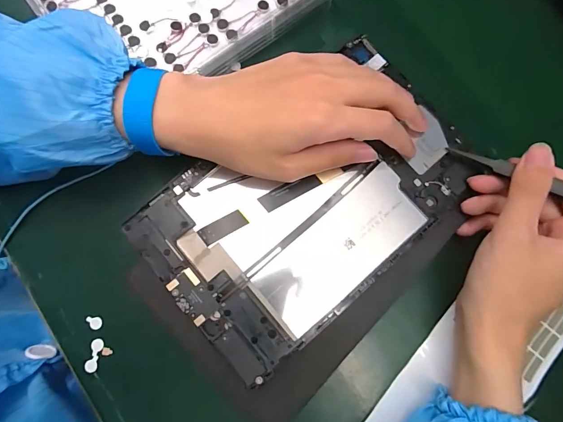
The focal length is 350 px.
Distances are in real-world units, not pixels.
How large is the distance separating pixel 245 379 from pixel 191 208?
125 mm

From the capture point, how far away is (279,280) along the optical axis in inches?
9.94

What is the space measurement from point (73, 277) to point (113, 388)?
0.089 metres

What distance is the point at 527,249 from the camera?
0.709 feet

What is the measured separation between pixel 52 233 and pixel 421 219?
28.5 cm

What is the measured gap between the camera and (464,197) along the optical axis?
0.259 meters

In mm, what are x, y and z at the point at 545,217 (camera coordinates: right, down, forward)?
(182, 4, 243)

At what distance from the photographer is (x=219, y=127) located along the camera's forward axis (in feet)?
0.726

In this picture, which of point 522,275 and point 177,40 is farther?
point 177,40

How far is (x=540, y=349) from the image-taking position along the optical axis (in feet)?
0.881

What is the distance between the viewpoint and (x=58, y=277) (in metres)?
0.273

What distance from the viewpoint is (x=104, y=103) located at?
8.65 inches

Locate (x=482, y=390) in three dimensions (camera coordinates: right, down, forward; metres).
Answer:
(0.123, 0.110, 0.215)

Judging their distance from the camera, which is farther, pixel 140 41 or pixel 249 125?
pixel 140 41

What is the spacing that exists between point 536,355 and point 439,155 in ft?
0.553

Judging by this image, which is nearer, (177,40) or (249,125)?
(249,125)

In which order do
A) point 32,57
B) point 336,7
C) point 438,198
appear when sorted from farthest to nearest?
point 336,7, point 438,198, point 32,57

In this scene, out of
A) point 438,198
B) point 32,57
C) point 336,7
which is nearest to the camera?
point 32,57

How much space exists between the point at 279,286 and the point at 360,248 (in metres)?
0.065

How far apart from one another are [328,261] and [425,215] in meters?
0.080

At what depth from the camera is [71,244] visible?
278mm

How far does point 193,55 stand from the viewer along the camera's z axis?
0.928ft

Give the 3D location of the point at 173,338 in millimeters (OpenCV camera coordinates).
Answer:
(-81, 96, 263)
